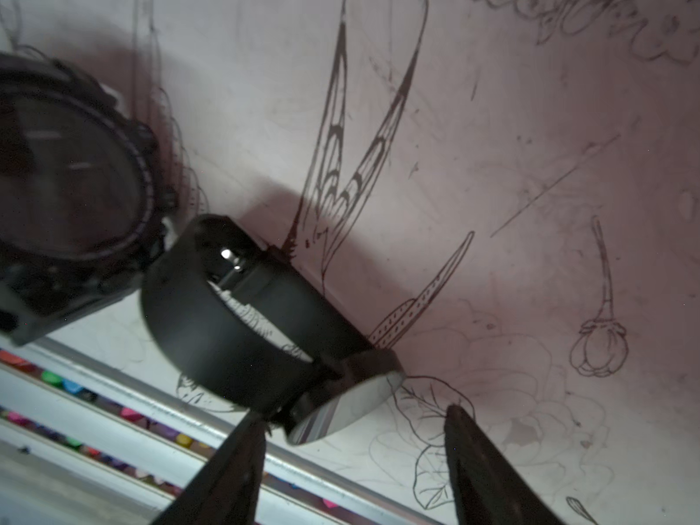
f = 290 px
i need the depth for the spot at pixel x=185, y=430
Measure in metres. about 0.129 m
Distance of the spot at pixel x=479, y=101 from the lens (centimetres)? about 8.5 cm
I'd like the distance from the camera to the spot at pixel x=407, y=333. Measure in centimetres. about 10.8 cm
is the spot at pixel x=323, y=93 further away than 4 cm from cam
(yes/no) yes
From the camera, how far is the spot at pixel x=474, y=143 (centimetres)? about 8.8 cm
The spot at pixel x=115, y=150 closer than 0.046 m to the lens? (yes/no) no
